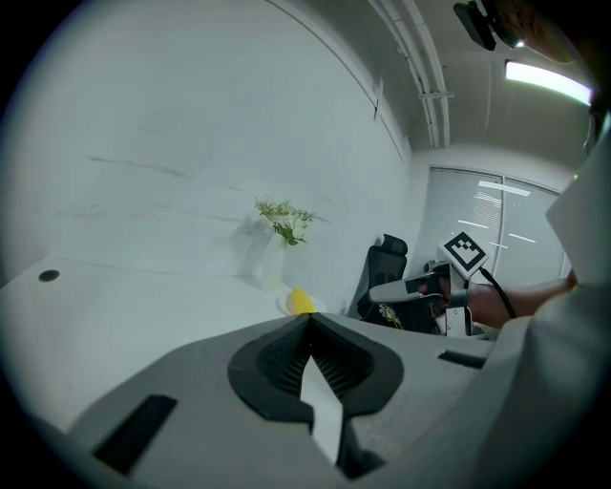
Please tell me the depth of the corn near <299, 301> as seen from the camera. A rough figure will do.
Maybe 40 centimetres.
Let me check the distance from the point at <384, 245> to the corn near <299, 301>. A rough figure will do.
I get 127 centimetres.
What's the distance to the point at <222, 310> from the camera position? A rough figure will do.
Its depth is about 32 centimetres.
